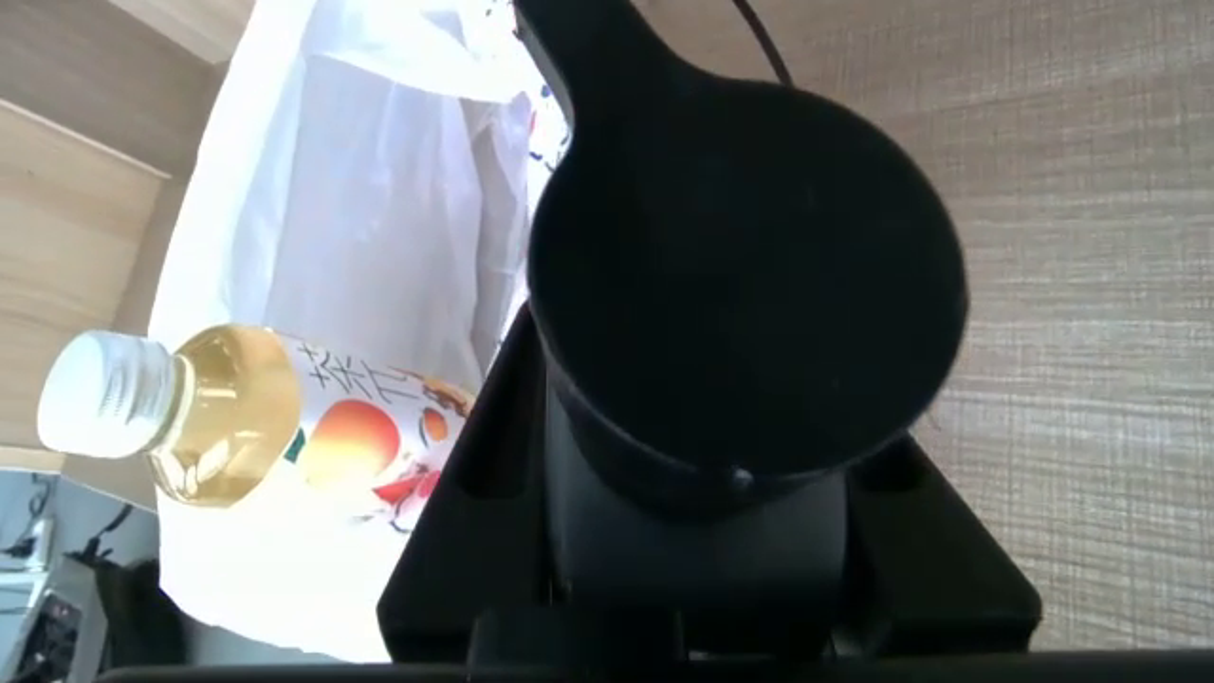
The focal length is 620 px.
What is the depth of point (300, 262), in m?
0.343
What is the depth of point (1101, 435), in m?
0.189
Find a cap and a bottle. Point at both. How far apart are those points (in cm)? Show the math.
Cap: at (110, 380), depth ≈ 19.0 cm
Bottle: at (247, 408), depth ≈ 21.7 cm
Difference in the image plane ≈ 3.0 cm
Depth difference = 21.7 - 19.0 = 2.7 cm
Total distance = √(difference in the image plane² + depth difference²) = √(3.0² + 2.7²) = 4.0 cm
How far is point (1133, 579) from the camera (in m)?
0.175
